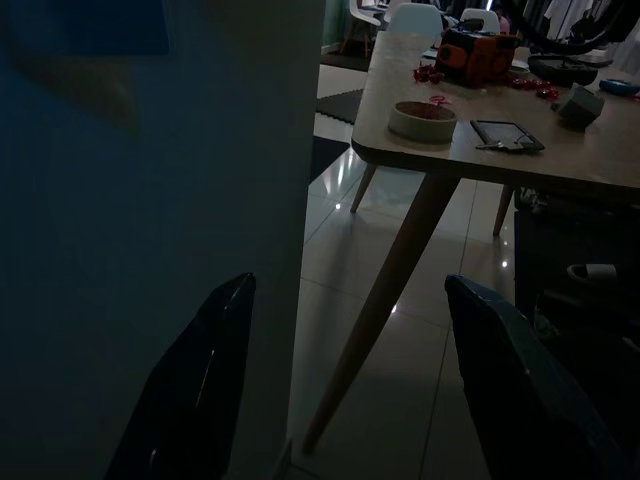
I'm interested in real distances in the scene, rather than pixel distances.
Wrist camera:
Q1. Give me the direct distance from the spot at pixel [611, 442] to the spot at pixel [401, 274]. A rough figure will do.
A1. About 55 cm

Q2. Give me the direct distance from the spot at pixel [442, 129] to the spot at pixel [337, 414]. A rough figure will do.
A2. About 69 cm

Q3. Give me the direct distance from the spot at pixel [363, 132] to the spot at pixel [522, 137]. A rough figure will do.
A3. About 24 cm

